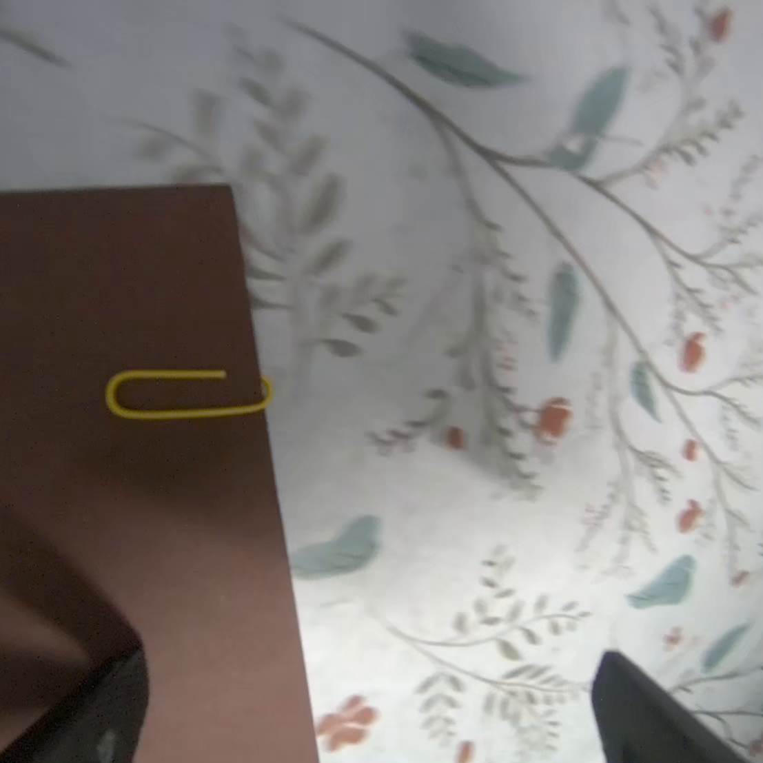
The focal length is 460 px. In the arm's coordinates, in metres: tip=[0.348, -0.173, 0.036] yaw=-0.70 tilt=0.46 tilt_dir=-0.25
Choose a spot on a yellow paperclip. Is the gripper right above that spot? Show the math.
Yellow paperclip: at (189, 394)
Spot straight below the gripper: (329, 612)
Gap right in the picture: about -0.026 m
Gap up in the picture: about 0.054 m
Picture right, in the arm's axes = (cos(yaw), sin(yaw)) = (cos(-0.70), sin(-0.70)) = (0.765, -0.644)
Picture up, in the arm's axes = (-sin(yaw), cos(yaw)) = (0.644, 0.765)
Move = gap right * picture right + gap up * picture up = -0.026 * (0.765, -0.644) + 0.054 * (0.644, 0.765) = (0.015, 0.058) m
Goal = tip + move = (0.348, -0.173) + (0.015, 0.058) = (0.363, -0.115) m
Distance to move = sqrt(0.015^2 + 0.058^2) = 0.060 m
Lined up (within 0.02 m)? 0.060 >= 0.02, so no
